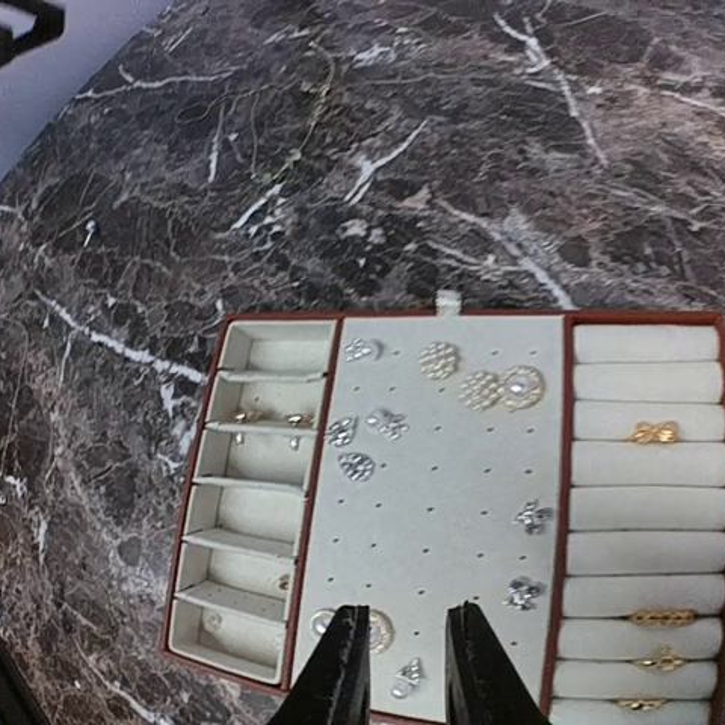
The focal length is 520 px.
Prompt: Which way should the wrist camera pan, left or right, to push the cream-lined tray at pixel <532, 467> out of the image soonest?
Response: Left

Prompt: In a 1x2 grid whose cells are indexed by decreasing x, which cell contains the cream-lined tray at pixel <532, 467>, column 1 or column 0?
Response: Column 0

